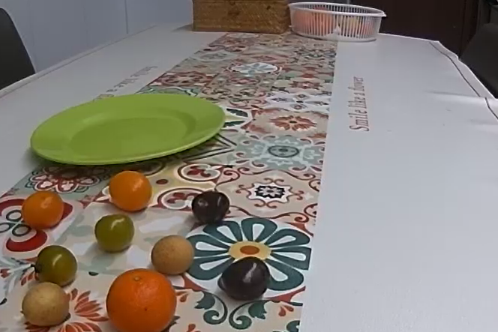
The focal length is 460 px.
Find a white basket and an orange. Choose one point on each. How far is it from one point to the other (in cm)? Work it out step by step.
White basket: pixel (315, 19), depth ≈ 106.5 cm
Orange: pixel (140, 303), depth ≈ 24.3 cm
Offset in the image plane ≈ 62.2 cm
Depth offset = 106.5 − 24.3 = 82.2 cm
Total distance = √(offset in the image plane² + depth offset²) = √(62.2² + 82.2²) = 103.1 cm
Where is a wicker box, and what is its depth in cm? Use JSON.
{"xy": [215, 12], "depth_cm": 115.6}
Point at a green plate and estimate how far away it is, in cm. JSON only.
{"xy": [136, 127], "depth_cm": 53.0}
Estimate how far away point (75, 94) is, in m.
0.696
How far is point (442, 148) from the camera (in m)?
0.486
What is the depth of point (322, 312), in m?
0.273
